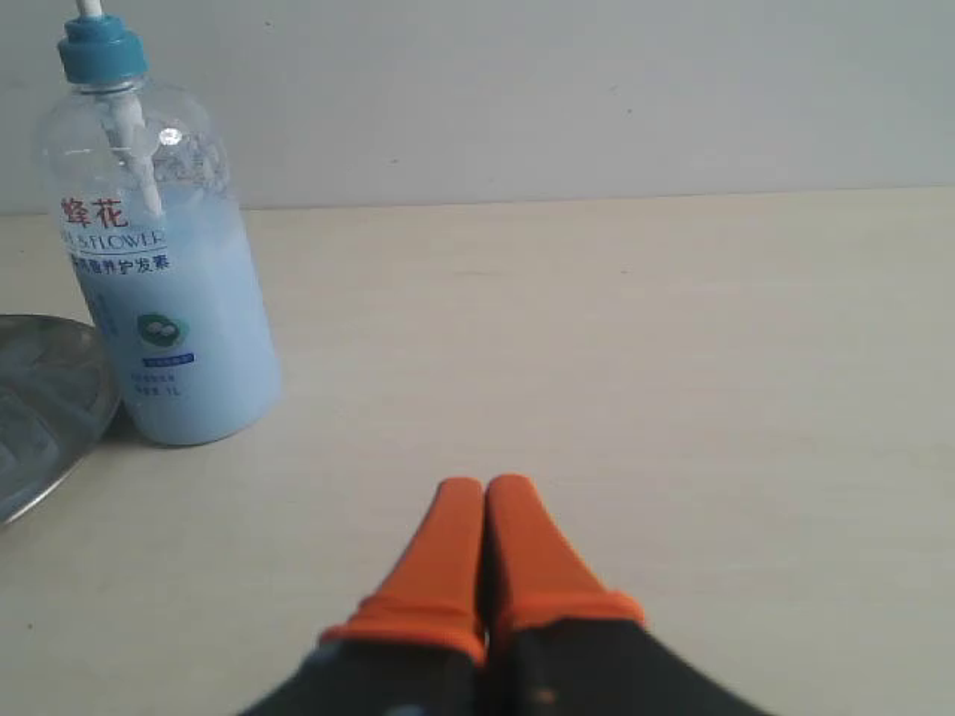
* **L/R of the blue bottle at pixel (x=172, y=319) w.r.t. gripper:** left
* **the steel plate at pixel (x=45, y=404) L/R:** left
* **depth of the blue bottle at pixel (x=172, y=319):** 37 cm
* **axial distance tip to the steel plate at pixel (x=45, y=404):** 31 cm
